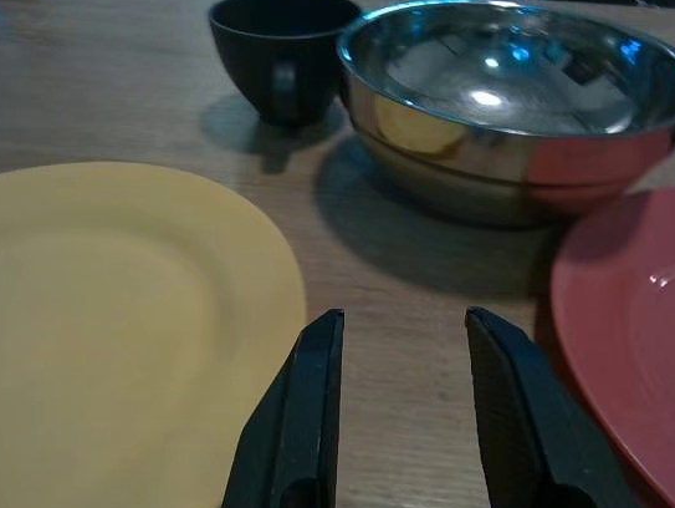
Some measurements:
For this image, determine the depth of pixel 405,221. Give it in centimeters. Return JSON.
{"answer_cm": 24.6}
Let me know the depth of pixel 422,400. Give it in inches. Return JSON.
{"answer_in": 6.7}
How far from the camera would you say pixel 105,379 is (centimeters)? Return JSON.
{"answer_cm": 17.2}
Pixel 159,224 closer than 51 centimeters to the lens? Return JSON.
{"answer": true}
